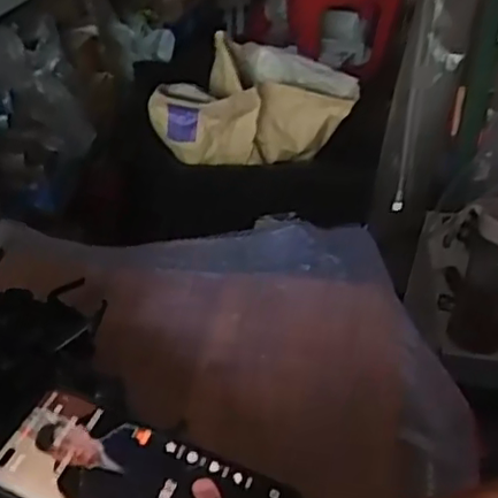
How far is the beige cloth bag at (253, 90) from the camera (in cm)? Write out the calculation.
Edges: (149, 97), (358, 97)
Physical span ≈ 36.7 cm
Span in the image = 358 − 149 = 209 px
Focal length ≈ 700 px
Depth = focal length × physical span / span in the image = 700 × 36.7 / 209 = 122.9 cm
